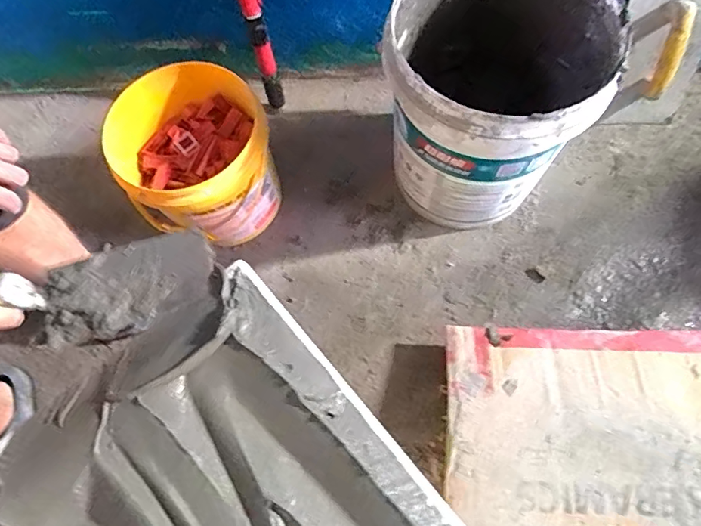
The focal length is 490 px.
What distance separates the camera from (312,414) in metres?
0.442

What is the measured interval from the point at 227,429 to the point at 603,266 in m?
0.725

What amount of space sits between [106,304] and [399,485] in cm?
34.2

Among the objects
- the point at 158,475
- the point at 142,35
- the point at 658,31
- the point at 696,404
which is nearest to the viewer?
the point at 158,475

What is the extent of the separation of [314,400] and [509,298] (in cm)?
51.3

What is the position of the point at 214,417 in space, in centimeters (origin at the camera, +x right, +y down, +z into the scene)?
(-12.5, 14.1, 45.2)

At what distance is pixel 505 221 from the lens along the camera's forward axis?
0.907 m

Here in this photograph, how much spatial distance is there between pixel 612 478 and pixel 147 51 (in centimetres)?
113.7

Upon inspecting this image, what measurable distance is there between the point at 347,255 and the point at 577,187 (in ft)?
1.527

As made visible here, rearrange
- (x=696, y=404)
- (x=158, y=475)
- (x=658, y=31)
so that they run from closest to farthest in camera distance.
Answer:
(x=158, y=475)
(x=696, y=404)
(x=658, y=31)

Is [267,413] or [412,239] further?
[412,239]

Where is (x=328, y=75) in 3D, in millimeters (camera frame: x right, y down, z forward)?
(-48, -403, 1025)

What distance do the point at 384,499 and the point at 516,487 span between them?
1.146 ft

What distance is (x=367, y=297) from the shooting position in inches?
34.35

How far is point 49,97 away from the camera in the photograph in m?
1.074

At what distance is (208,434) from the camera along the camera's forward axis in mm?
447

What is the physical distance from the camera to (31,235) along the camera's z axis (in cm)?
62.0

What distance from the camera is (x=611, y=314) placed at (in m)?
0.839

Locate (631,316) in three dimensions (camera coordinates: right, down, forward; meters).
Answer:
(0.487, 0.092, 0.837)

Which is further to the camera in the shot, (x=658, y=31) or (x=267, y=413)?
(x=658, y=31)

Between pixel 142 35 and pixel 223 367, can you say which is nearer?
pixel 223 367

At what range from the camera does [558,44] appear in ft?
2.378

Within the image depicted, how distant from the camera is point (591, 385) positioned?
0.728m
